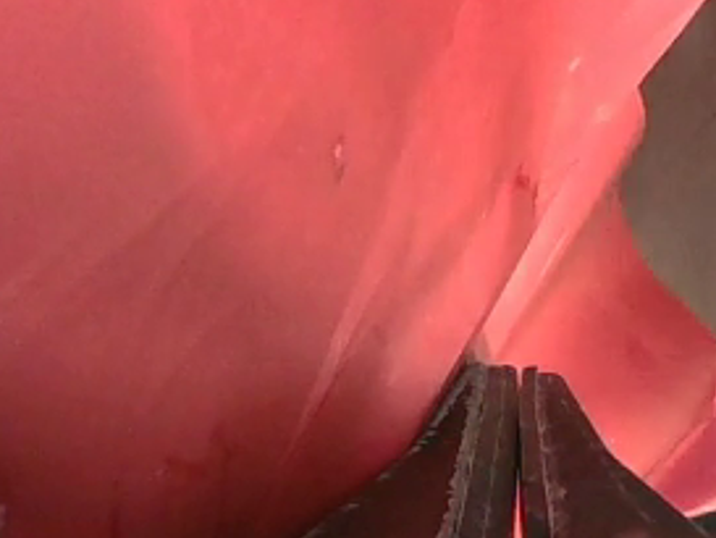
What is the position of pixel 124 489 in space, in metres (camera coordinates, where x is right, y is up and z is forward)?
(-0.020, -0.019, 0.093)

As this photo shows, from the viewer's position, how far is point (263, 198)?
9.9cm

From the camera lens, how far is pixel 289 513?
0.121 m

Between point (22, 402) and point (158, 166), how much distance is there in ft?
0.067

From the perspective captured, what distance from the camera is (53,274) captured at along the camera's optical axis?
79 millimetres

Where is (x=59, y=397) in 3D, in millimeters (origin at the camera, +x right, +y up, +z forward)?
(-22, -10, 83)

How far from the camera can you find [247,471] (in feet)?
0.366

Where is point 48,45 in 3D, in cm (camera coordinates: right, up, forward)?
(-2.0, 1.5, 7.2)

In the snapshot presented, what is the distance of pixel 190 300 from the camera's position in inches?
3.72

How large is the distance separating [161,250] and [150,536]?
0.028m

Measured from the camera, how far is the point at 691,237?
0.198m

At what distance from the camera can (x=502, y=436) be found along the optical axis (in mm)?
113

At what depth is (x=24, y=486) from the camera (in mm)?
82

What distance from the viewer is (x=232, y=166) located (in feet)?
0.305
